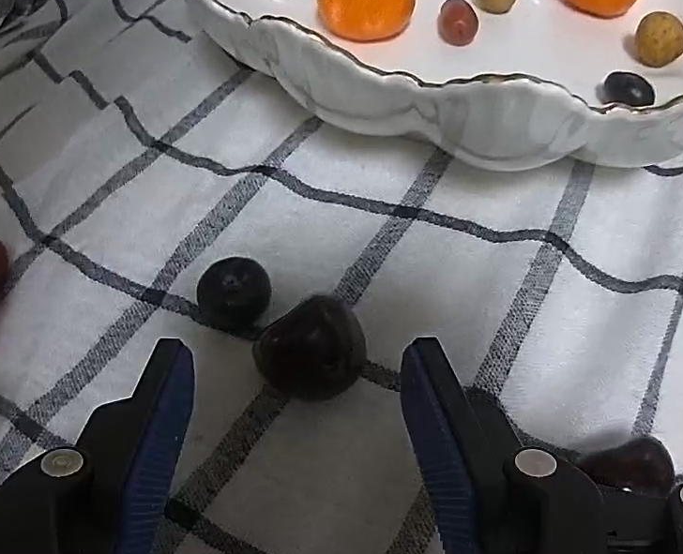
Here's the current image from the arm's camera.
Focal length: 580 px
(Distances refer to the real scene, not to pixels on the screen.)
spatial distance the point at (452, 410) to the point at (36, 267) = 6.2 inches.
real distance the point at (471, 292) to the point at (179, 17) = 8.8 inches.
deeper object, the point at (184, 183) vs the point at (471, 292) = The point at (184, 183).
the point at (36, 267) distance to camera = 7.3 inches.
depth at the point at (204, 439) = 6.0 inches.
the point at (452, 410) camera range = 3.8 inches.
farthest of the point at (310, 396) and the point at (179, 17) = The point at (179, 17).
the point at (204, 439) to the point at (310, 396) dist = 1.2 inches.
